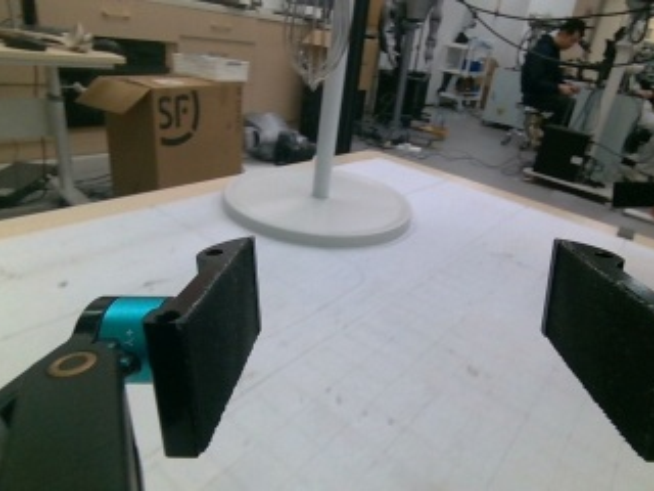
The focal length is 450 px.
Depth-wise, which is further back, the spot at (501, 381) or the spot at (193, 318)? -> The spot at (501, 381).
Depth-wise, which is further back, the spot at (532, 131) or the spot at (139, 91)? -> The spot at (532, 131).
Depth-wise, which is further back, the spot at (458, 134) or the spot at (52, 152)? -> The spot at (458, 134).
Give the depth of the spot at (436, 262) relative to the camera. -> About 0.41 m.
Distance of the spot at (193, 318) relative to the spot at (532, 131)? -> About 4.37 m.
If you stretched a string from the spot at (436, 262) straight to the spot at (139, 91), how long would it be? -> About 1.53 m.
